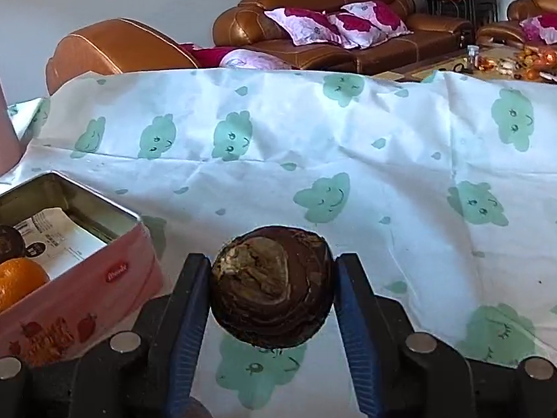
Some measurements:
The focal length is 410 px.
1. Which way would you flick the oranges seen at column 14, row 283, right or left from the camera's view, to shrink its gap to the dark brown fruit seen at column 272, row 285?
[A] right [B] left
[A] right
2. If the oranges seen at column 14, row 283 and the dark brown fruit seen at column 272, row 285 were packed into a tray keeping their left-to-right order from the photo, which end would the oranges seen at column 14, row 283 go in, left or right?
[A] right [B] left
[B] left
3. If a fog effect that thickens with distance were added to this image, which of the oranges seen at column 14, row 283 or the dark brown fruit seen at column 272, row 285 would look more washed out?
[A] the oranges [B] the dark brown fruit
[A] the oranges
